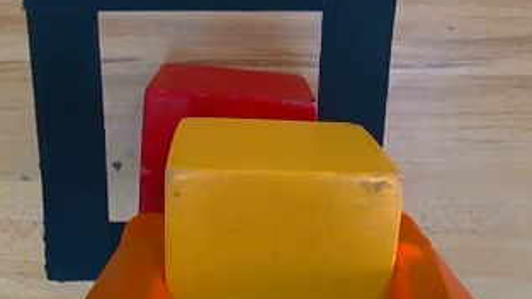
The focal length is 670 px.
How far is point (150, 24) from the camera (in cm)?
18.6
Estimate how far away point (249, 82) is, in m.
0.17
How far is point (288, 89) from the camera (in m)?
0.17
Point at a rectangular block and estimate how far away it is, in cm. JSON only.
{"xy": [281, 208], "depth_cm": 11.9}
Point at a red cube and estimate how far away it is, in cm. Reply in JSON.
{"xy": [182, 90], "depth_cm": 16.0}
